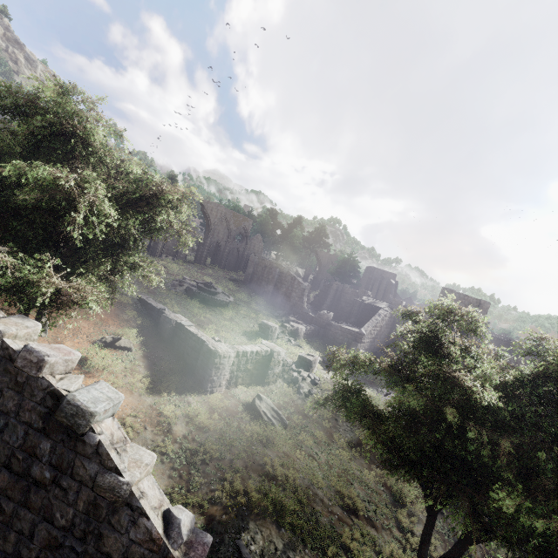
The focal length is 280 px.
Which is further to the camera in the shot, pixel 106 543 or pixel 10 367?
pixel 10 367

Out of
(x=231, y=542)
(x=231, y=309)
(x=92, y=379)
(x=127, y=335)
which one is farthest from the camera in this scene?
(x=231, y=309)

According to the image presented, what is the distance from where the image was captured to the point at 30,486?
5.24m

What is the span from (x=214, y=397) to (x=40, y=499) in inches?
398

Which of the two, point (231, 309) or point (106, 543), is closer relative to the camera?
point (106, 543)

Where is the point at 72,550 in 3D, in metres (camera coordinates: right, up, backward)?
(-3.75, -4.94, -5.08)

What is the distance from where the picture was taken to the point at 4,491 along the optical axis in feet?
17.5

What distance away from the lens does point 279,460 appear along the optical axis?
1266 cm

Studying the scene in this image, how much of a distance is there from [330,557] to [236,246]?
4222cm

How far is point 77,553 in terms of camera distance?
16.6ft

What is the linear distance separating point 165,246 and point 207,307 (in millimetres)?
14984

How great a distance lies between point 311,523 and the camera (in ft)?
33.6

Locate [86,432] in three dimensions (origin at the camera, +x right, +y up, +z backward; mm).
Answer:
(-3510, -2810, -5094)

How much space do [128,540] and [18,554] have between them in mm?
2304

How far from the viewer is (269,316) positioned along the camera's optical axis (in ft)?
110

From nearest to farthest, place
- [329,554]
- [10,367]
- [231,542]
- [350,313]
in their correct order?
[10,367] → [231,542] → [329,554] → [350,313]

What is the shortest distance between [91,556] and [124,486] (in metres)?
1.51

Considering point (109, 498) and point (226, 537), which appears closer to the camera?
point (109, 498)

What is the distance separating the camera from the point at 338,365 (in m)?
9.46

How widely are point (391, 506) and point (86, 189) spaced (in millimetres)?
17251

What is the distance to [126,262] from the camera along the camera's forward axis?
1063 cm

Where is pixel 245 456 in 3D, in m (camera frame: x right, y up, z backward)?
(-1.45, -7.67, -12.06)

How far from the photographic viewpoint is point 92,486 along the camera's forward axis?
5.04 metres
